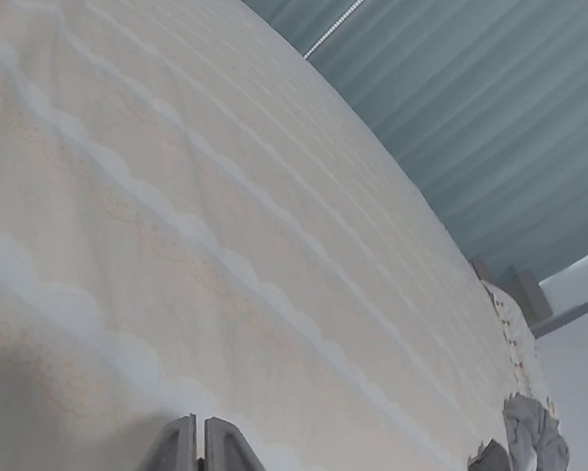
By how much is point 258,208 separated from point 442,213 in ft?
5.379

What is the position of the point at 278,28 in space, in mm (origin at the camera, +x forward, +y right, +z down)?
(1232, -20, -847)

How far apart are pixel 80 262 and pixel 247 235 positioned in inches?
4.13

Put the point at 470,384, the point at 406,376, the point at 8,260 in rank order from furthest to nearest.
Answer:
the point at 470,384
the point at 406,376
the point at 8,260

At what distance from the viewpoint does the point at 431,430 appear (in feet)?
0.875

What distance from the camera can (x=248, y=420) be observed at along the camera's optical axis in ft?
0.401

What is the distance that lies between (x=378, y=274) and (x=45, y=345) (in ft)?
1.018

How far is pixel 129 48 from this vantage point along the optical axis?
8.65 inches

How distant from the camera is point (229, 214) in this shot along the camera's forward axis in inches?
7.45

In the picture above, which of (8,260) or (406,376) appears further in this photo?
(406,376)

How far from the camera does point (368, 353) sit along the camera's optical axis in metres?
0.238

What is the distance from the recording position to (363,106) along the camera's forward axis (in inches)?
54.76

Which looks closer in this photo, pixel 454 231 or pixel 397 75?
pixel 397 75

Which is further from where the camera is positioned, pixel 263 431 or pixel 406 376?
pixel 406 376

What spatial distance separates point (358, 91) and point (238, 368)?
142.5cm

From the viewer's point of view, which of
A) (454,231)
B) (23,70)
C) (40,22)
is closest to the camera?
(23,70)

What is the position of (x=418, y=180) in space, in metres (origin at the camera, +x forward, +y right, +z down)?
(1.570, 0.602, -0.260)

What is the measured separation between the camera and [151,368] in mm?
101

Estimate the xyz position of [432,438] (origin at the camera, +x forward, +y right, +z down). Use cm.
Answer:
(26.3, 13.5, 17.6)

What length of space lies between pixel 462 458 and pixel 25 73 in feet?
1.642

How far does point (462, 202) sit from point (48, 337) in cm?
181.0

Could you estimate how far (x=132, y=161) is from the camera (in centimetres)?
15.1

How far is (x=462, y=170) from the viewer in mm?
1523
